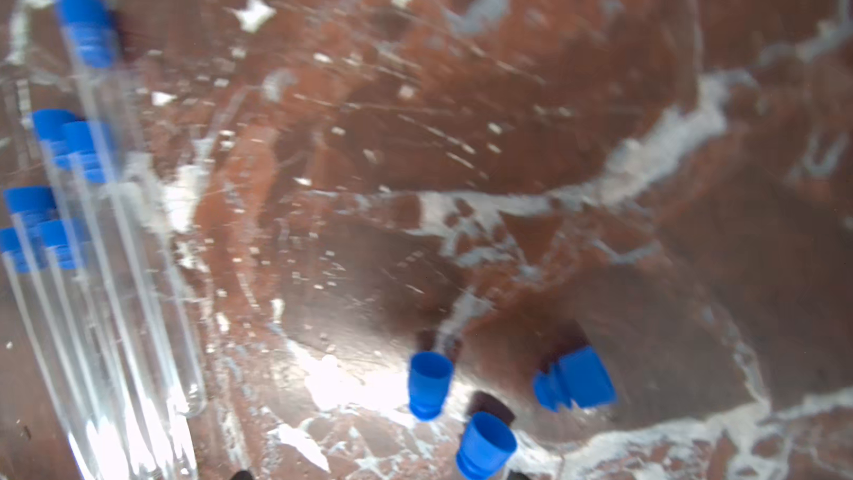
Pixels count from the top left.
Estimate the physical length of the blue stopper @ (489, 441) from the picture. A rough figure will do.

About 2 cm.

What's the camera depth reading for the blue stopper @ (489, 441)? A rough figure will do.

About 12 cm.

